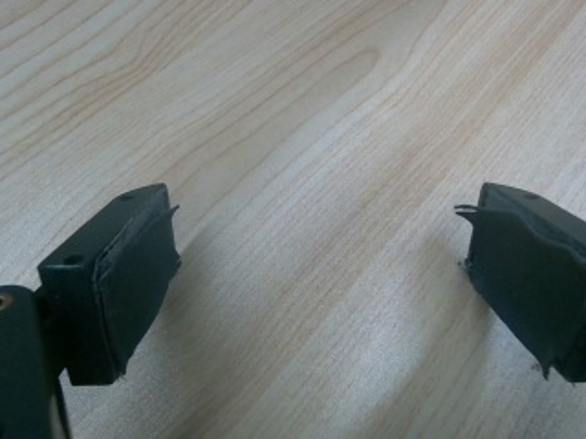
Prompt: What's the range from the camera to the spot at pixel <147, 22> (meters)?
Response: Depth: 0.145 m.

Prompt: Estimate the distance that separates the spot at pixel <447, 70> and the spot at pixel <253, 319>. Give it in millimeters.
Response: About 105 mm apart.

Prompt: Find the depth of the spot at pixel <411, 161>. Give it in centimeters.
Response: Roughly 12.2 cm from the viewpoint.

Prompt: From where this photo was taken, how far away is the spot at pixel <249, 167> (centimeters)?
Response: 12.1 cm, roughly.

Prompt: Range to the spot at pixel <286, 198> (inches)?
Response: Looks like 4.6 in.

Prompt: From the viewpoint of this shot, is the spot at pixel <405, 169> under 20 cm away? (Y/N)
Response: Y

